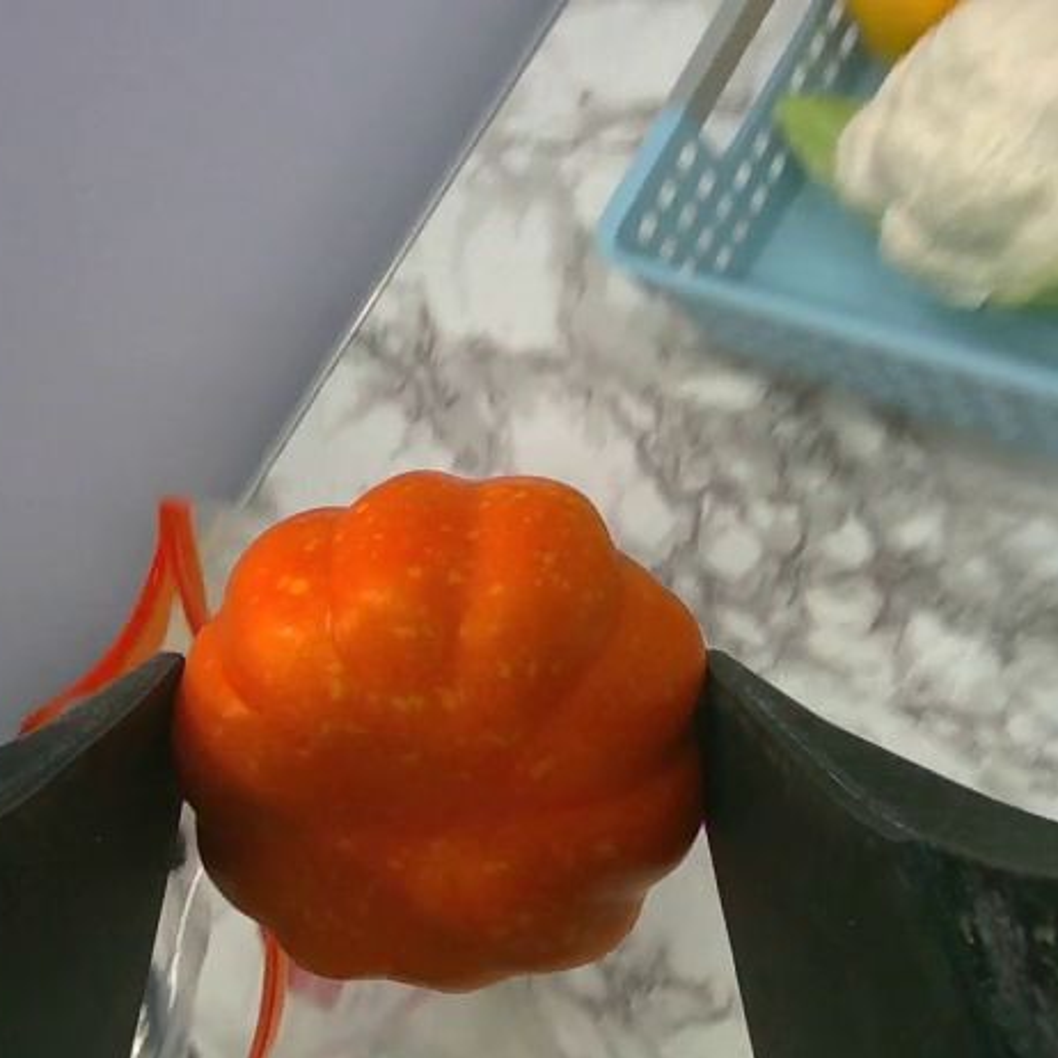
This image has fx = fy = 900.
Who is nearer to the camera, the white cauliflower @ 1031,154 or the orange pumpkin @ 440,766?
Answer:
orange pumpkin
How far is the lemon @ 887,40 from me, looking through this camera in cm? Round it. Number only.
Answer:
33
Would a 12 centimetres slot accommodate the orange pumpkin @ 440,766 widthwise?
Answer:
yes
